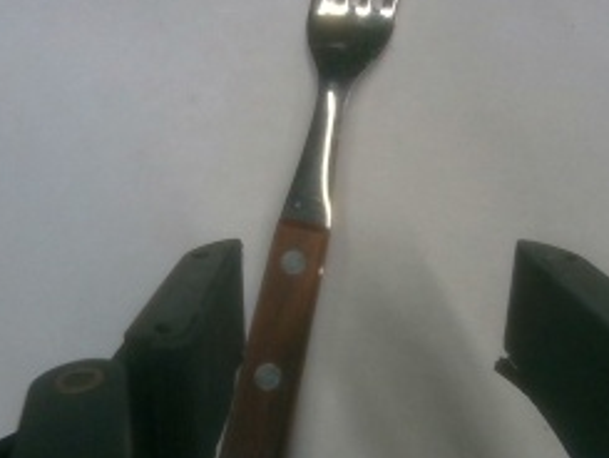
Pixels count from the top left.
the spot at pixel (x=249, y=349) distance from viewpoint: 12.7 cm
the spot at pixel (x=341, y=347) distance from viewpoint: 13.3 cm
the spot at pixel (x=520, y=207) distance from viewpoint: 13.7 cm
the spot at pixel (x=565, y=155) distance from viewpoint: 13.9 cm
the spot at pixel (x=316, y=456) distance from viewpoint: 12.8 cm
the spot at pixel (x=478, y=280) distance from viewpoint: 13.4 cm
